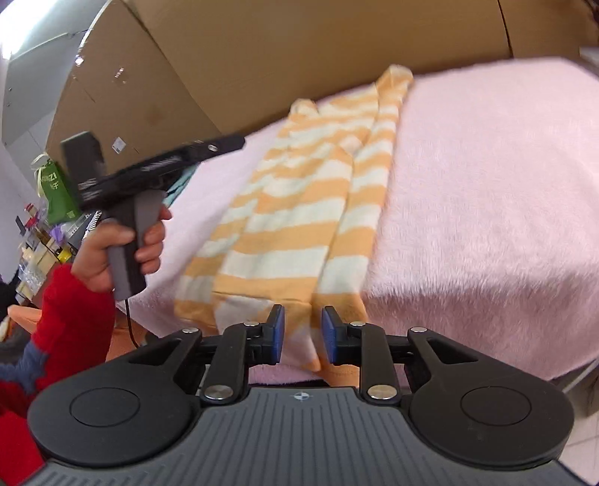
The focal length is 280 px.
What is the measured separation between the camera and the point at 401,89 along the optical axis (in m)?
0.308

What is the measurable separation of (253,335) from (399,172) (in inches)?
6.74

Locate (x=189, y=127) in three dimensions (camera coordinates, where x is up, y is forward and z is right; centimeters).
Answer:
(28.9, 58.3, -27.1)

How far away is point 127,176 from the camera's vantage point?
181 mm

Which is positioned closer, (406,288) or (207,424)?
(207,424)

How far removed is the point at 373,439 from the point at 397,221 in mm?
150

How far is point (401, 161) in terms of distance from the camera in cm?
21.3

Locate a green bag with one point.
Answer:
(56, 191)

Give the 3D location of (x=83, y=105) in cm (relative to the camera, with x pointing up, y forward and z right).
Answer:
(44.3, 57.7, -68.4)

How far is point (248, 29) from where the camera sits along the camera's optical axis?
36.9 cm

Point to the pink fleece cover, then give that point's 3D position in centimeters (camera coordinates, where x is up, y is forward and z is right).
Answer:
(487, 187), at (3.9, 14.8, 11.9)

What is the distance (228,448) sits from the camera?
0.130 feet

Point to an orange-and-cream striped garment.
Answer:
[300, 209]

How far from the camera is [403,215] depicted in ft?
0.571

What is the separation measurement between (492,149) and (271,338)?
0.199 meters

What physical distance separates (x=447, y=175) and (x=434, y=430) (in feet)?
0.575

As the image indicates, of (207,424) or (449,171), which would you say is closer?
(207,424)

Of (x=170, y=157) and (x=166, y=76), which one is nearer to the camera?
(x=170, y=157)

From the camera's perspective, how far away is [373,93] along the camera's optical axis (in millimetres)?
344

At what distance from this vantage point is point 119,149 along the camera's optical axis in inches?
27.48
